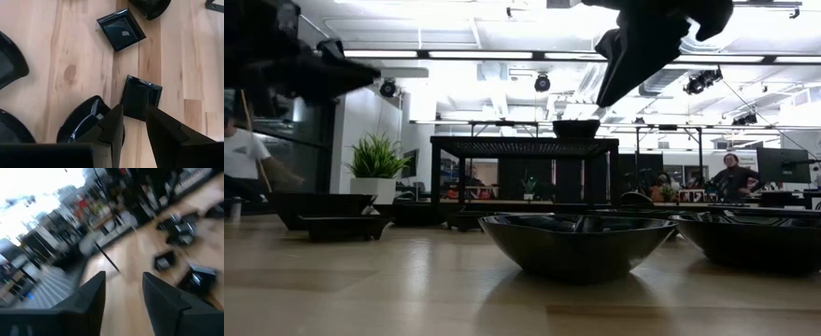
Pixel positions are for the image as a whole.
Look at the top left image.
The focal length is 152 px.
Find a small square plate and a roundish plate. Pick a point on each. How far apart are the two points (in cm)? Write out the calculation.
Small square plate: pixel (141, 97), depth ~ 23.9 cm
Roundish plate: pixel (84, 122), depth ~ 20.7 cm
Gap in the image plane ~ 8.9 cm
Depth gap = 23.9 - 20.7 = 3.2 cm
Distance = sqrt(gap in the image plane**2 + depth gap**2) = sqrt(8.9**2 + 3.2**2) = 9.5 cm
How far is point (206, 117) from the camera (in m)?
0.275
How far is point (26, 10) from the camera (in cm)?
23.4
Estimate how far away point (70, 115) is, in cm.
20.2
